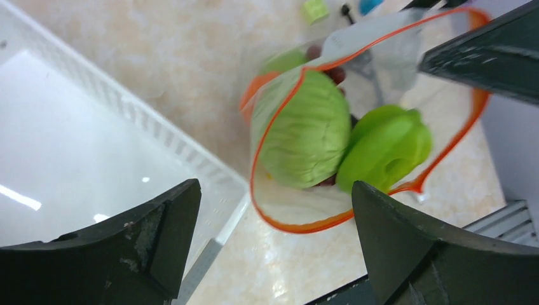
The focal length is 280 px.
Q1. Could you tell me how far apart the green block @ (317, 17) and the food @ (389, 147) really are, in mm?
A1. ~325 mm

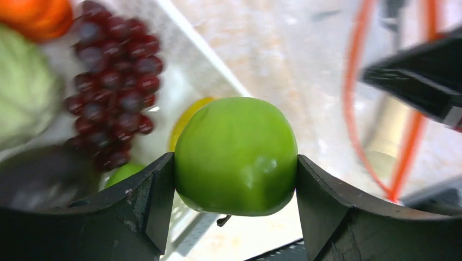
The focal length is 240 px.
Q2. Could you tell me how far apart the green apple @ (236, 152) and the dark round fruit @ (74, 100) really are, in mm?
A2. ~176 mm

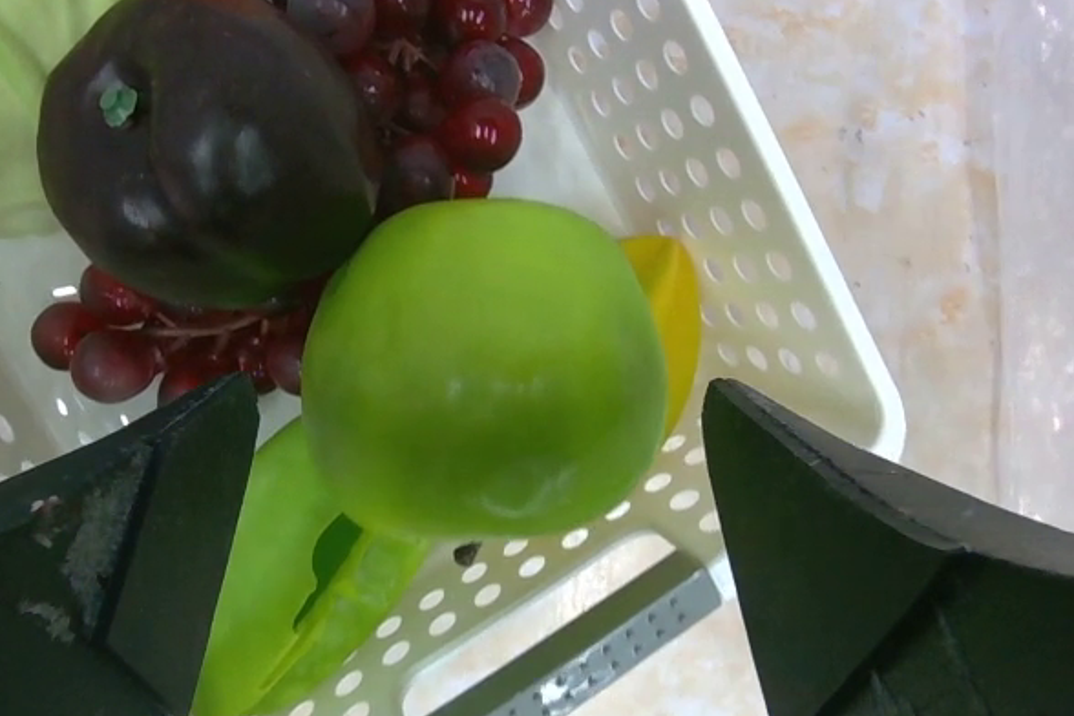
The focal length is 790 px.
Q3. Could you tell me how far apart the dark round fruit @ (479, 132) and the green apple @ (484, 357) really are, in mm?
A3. ~73 mm

